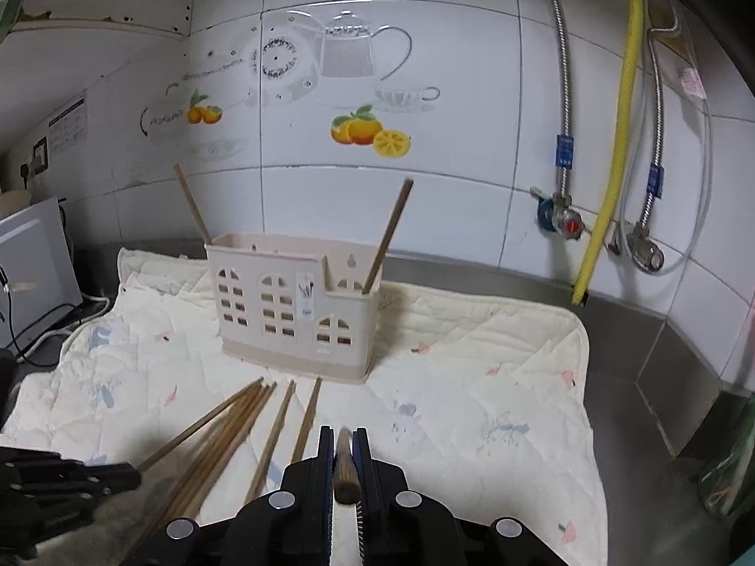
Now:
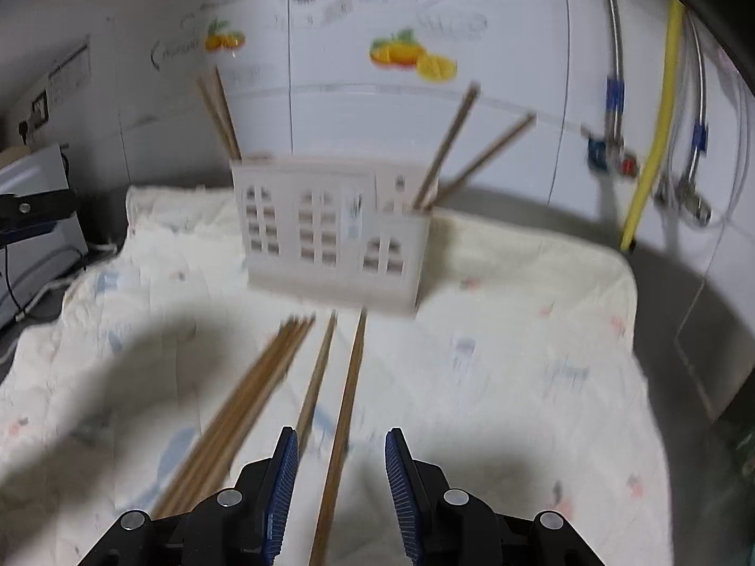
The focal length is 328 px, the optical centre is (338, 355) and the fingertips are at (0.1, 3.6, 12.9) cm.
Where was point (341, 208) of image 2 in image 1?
[296, 291]
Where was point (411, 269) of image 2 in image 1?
[359, 343]
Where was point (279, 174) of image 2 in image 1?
[245, 257]
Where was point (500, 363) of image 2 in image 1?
[439, 423]
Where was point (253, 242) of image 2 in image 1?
[225, 315]
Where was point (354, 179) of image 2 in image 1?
[306, 264]
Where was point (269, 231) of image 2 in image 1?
[238, 307]
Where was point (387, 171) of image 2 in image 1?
[341, 250]
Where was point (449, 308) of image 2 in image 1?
[398, 373]
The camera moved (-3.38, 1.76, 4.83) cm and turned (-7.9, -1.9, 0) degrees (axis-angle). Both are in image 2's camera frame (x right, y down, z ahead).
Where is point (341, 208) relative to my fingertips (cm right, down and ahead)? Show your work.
In image 1: (296, 291)
Lens distortion: too large to triangulate
Depth by eye ≈ 26.1 cm
Right of the camera ≈ 0.3 cm
Down from the camera ≈ -12.6 cm
From the fingertips = (right, down, depth) − fingertips = (0.3, -12.6, 26.1) − (0.1, 3.6, 12.9) = (0.2, -16.2, 13.2) cm
Between the fingers? no
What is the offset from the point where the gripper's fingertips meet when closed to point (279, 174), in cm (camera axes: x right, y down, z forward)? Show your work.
In image 1: (245, 257)
Lens distortion: too large to triangulate
Depth by eye ≈ 25.5 cm
Right of the camera ≈ -5.2 cm
Down from the camera ≈ -16.0 cm
From the fingertips = (right, down, depth) − fingertips = (-5.2, -16.0, 25.5) − (0.1, 3.6, 12.9) = (-5.3, -19.6, 12.6) cm
Between the fingers? no
